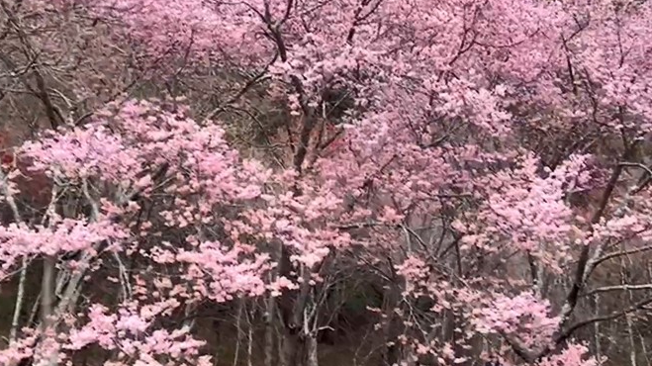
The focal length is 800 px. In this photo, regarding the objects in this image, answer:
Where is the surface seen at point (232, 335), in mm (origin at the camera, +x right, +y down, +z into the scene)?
(-2622, 4331, 22826)

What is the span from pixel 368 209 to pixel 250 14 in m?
3.11

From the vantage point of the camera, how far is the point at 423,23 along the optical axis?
11404mm

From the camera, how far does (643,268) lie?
18153mm

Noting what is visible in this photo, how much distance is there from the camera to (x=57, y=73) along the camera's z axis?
10.2 metres

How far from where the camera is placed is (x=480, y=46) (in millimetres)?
11782

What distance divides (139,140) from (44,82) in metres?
1.64

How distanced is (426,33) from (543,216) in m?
3.60

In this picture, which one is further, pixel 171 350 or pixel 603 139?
pixel 603 139

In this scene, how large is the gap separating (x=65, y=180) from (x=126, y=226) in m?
1.11

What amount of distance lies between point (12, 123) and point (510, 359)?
8993 mm

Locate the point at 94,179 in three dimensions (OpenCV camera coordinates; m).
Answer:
(-3.01, -0.05, 10.55)

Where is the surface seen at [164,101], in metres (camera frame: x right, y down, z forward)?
(-2.20, -1.12, 11.01)

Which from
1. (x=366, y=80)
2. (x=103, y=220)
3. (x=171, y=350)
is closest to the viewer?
(x=171, y=350)

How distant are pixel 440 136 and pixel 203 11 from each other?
379 cm

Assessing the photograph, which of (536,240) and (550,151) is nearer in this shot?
(536,240)

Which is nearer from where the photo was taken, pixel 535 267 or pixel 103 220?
pixel 103 220

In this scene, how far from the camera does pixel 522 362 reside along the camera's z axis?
10.6 m

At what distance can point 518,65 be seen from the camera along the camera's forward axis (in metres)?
12.1

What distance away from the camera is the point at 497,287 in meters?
11.2

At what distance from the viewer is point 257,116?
1271 cm

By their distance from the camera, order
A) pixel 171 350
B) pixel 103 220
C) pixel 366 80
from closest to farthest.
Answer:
pixel 171 350 → pixel 103 220 → pixel 366 80

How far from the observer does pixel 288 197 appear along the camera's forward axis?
9.34 m
